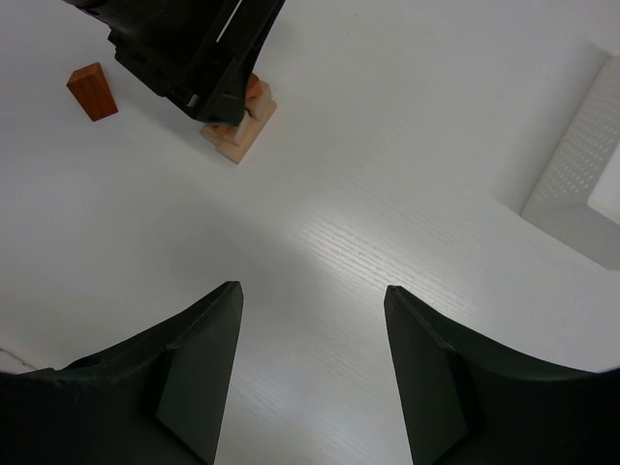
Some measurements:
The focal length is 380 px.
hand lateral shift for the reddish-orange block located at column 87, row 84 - 22.4 cm to the left.
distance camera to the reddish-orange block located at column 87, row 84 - 37.7 cm.
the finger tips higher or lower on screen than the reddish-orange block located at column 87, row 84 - Lower.
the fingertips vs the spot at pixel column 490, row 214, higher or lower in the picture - Lower.
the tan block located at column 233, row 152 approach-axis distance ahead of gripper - 24.1 cm.
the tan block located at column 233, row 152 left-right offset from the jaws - 8.0 cm to the left.
